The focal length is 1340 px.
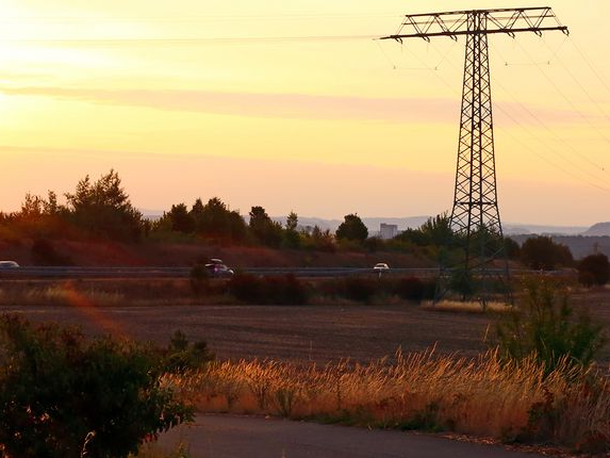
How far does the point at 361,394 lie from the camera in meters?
18.2

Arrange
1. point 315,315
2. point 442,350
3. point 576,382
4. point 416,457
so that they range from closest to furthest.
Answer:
point 416,457 → point 576,382 → point 442,350 → point 315,315

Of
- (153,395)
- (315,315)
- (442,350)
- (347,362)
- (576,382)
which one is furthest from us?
(315,315)

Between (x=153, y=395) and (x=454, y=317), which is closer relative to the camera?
(x=153, y=395)

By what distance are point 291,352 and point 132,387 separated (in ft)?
103

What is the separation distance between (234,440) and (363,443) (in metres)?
1.48

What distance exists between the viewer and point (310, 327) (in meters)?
58.1

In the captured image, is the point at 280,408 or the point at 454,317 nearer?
the point at 280,408

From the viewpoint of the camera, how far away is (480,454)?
1452cm

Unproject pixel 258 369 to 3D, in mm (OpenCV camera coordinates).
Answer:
(-788, 2355, 22507)

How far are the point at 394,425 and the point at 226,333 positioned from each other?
36.0 meters

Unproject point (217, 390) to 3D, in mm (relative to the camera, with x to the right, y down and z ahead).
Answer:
(-1316, 2431, 20155)

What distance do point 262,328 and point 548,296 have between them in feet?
121

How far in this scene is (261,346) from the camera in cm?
4486

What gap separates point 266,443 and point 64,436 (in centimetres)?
453

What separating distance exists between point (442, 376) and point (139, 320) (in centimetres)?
4015

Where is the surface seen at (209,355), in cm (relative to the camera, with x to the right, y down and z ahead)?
(-180, 238, 2518)

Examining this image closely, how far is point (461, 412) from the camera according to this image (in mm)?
16325

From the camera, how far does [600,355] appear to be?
43.3 meters

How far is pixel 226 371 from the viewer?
22.5 metres

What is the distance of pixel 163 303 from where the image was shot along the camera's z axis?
7296cm

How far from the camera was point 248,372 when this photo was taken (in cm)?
2188

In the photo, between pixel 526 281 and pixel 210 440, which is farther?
pixel 526 281
